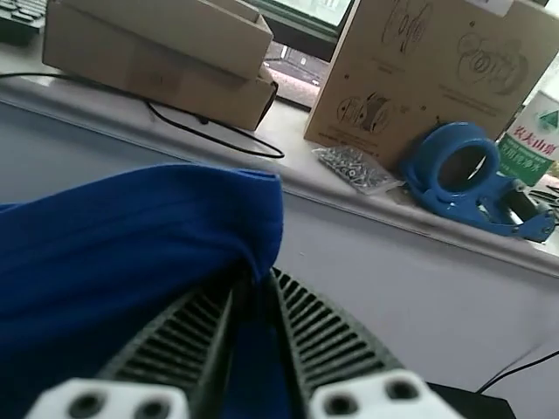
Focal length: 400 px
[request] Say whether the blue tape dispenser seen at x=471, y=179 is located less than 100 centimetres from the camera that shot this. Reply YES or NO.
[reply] YES
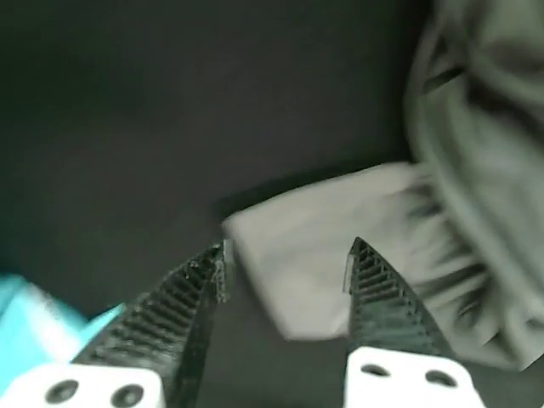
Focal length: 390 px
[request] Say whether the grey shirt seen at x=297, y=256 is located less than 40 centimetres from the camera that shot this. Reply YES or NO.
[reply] YES
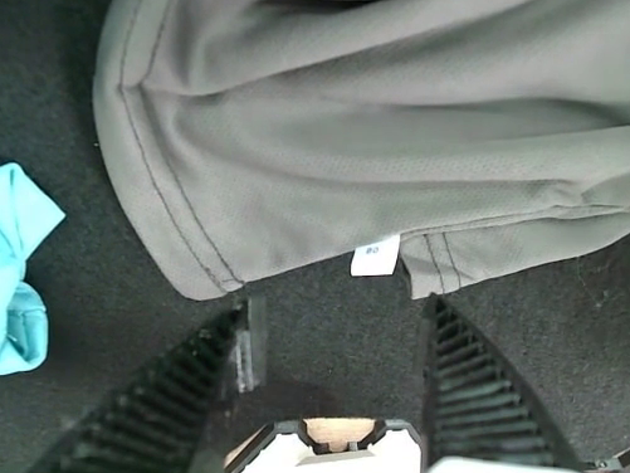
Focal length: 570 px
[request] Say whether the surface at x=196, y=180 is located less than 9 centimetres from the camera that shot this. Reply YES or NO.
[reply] NO
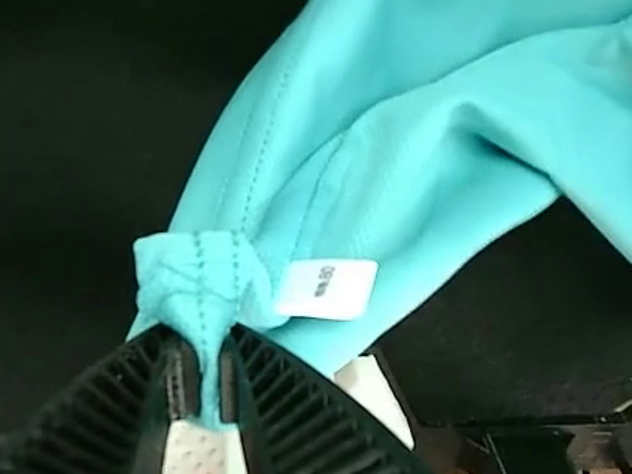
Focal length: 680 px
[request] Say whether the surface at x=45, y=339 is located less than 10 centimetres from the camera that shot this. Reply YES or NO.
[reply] NO
